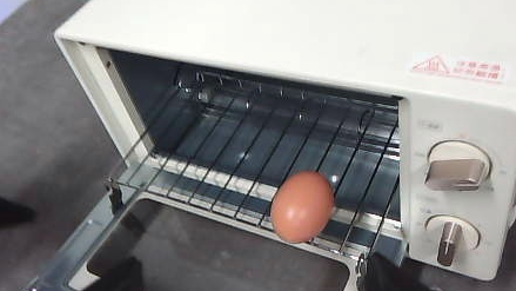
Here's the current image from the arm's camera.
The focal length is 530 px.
Question: Right or left: which way to slide the gripper toward the red sticker seen at (x=455, y=70)?
(A) left (B) right
Answer: (B)

Question: distance from camera to the red sticker seen at (x=455, y=70)?
(A) 219mm (B) 312mm
Answer: (B)

